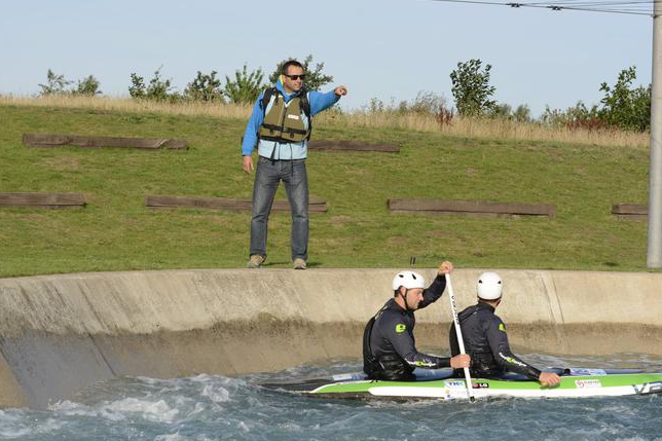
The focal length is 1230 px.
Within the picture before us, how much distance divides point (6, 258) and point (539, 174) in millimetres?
16609

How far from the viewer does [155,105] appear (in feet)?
124

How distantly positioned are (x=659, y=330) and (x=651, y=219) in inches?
121

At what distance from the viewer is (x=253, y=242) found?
1778 cm

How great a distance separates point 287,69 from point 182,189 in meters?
10.5

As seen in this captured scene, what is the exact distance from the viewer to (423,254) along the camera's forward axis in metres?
22.5

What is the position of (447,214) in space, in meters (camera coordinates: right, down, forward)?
(2.52, -0.13, 26.50)

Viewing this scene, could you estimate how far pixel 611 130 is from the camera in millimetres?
40643

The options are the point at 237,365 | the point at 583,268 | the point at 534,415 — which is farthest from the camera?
the point at 583,268

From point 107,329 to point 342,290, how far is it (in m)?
3.80

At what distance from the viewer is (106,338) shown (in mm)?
14290

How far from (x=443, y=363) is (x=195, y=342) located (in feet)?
11.1

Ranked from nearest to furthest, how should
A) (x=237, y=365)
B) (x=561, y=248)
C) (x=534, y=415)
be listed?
(x=534, y=415)
(x=237, y=365)
(x=561, y=248)

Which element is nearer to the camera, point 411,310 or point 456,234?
point 411,310

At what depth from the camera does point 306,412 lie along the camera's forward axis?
13.0 meters

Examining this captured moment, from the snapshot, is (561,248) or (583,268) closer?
(583,268)

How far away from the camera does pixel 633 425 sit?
1279 cm

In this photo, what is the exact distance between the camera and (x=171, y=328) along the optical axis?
49.9 ft

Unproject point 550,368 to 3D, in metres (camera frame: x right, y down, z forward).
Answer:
(2.63, 1.77, 14.68)

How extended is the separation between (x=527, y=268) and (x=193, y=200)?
888 centimetres

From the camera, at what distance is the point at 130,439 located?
11.4 meters

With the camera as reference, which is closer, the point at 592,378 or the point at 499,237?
the point at 592,378

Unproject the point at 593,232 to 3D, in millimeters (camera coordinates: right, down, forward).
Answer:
(5517, 259, 25770)
